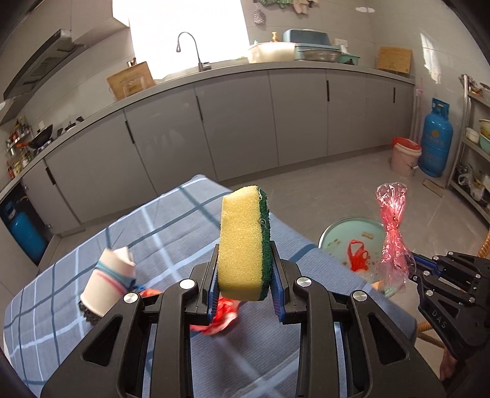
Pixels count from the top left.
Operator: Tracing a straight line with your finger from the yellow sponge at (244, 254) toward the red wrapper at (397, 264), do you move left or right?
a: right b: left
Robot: a
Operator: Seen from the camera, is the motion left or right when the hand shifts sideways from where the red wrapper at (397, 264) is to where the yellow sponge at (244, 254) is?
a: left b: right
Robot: a
